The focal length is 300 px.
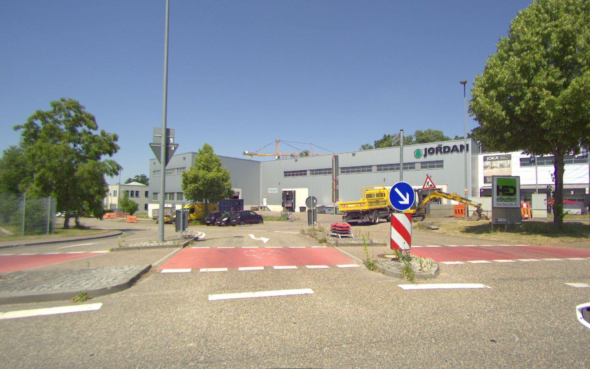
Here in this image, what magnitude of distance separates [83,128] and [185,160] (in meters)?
36.4

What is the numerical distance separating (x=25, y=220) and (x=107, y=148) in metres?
7.84

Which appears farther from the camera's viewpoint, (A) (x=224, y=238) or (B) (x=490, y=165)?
(B) (x=490, y=165)

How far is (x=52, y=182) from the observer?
68.2 feet

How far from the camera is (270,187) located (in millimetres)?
70134

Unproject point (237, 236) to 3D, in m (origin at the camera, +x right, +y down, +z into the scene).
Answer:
(-2.13, 1.72, 10.84)

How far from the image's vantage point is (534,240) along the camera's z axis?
440 inches

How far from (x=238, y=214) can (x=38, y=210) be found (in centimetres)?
1641

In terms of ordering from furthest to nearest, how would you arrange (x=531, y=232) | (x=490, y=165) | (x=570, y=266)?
(x=490, y=165) → (x=531, y=232) → (x=570, y=266)

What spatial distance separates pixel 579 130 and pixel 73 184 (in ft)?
91.7

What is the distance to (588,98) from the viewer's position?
10021 mm

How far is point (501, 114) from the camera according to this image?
12.0m

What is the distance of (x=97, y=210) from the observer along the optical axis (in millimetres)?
23006

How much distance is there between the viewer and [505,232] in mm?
12933

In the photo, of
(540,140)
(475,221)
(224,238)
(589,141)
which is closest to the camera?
(224,238)

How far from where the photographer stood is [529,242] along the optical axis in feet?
34.8

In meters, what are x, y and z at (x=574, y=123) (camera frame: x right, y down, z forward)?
(10.35, -2.28, 11.31)

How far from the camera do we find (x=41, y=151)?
63.3ft

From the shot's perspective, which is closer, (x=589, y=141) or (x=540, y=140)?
(x=589, y=141)

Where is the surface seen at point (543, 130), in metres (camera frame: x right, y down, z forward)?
(9.87, -2.15, 12.13)

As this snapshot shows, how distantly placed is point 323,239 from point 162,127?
6.03 metres

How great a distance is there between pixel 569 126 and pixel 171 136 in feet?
46.5

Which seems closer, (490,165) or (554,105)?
(554,105)
